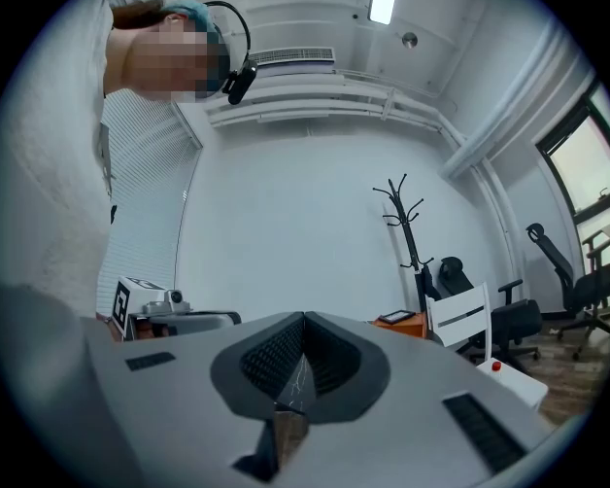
Input: Can you see the coat stand?
Output: Yes
